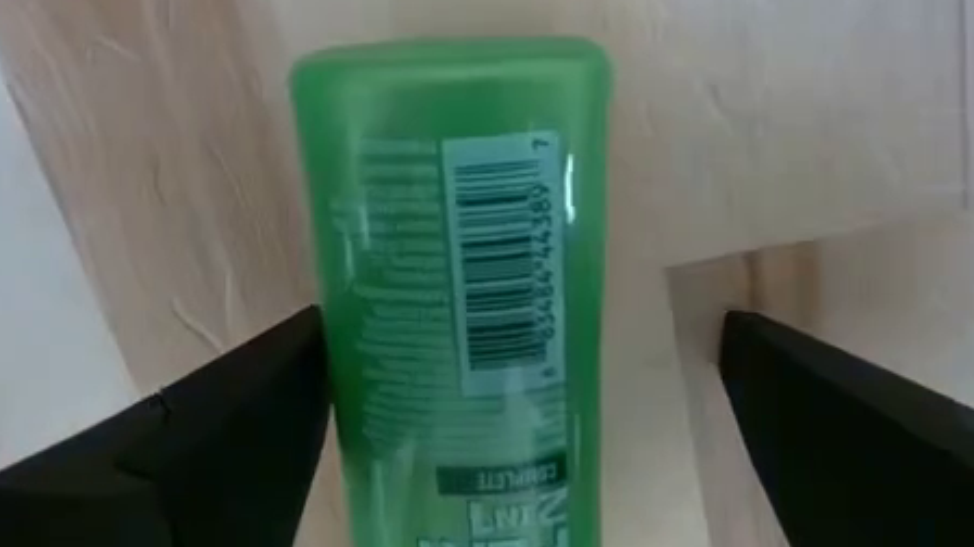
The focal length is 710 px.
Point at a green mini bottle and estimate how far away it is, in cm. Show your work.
Pixel: (456, 302)
Endpoints: (328, 322), (599, 322)
Apparent size = 599 - 328 = 271 px
Real size: about 3.4 cm
Depth = focal length * real size / apparent size = 710 * 3.4 / 271 = 8.9 cm
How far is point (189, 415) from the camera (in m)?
0.070
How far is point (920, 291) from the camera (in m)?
0.103
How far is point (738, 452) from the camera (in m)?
0.115
